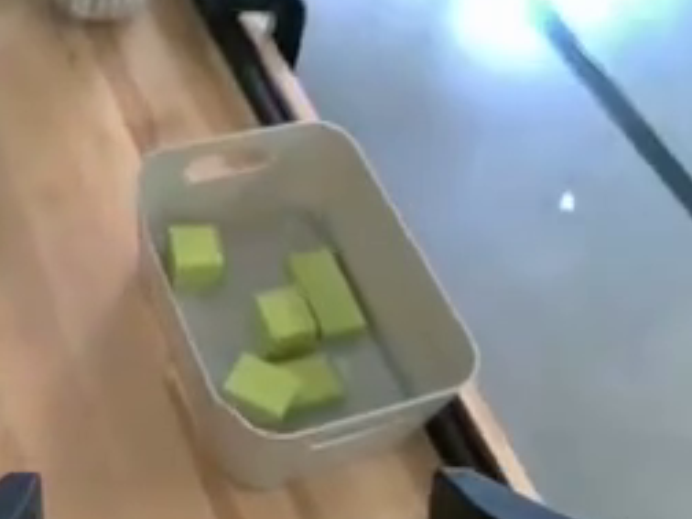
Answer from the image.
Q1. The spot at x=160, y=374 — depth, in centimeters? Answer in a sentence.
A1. The z-distance from the camera to the spot at x=160, y=374 is 52.1 centimeters.

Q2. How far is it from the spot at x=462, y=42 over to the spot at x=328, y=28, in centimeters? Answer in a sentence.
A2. The distance separating the spot at x=462, y=42 and the spot at x=328, y=28 is roughly 32.3 centimeters.

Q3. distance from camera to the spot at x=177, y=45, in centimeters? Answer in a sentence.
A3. The spot at x=177, y=45 has a depth from the camera of 70.0 centimeters.

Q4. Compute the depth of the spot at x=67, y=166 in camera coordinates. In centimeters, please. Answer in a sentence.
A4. The z-distance from the camera to the spot at x=67, y=166 is 59.9 centimeters.

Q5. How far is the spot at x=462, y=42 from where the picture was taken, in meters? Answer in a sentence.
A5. The spot at x=462, y=42 lies at roughly 2.249 meters from the camera.

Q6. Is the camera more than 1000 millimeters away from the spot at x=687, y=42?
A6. yep

